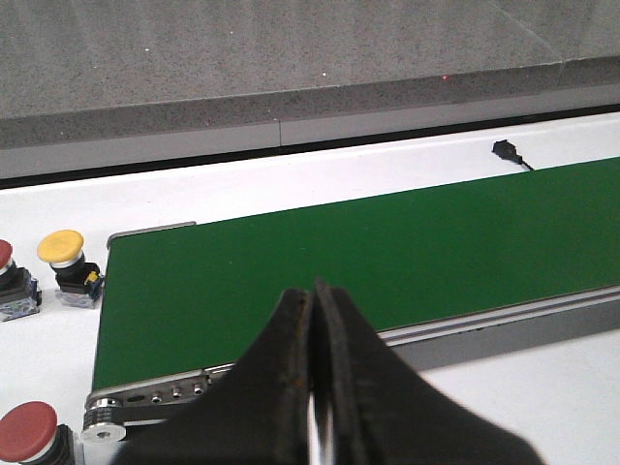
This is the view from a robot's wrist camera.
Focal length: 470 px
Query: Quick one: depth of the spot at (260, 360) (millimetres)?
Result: 82 mm
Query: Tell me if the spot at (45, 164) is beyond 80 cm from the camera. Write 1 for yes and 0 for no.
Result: 0
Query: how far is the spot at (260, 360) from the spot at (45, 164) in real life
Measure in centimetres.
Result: 61.0 cm
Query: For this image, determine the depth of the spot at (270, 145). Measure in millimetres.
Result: 635 mm
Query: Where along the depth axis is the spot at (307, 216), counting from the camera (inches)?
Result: 17.7 in
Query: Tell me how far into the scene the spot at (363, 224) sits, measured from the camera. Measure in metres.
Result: 0.441 m
